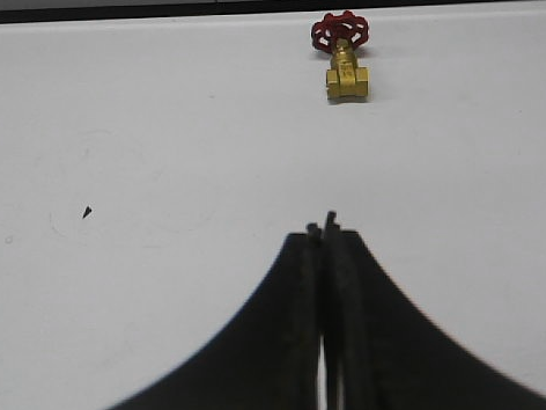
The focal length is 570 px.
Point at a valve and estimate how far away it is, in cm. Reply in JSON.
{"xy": [337, 36], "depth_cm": 49.1}
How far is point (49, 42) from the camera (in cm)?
52.8
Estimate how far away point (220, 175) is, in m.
0.426
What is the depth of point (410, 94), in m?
0.483
